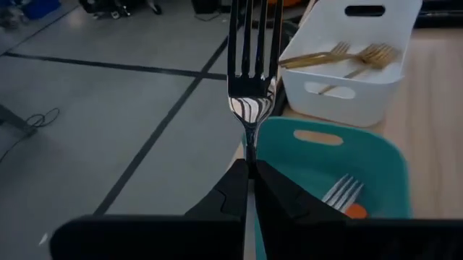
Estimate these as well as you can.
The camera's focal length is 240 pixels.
In the pointing direction, the distance still to close between the jaws and the teal bin at column 376, row 154 is 0.10 m.
For the fingertips to be even with the silver-tined fork at column 249, row 87, the arm must advance 0.01 m.
To line the gripper up with the silver-tined fork at column 249, row 87, it should move 0.00 m left and 0.04 m up.
I need to move sideways to line up with the teal bin at column 376, row 154, and the move is 0.12 m right.
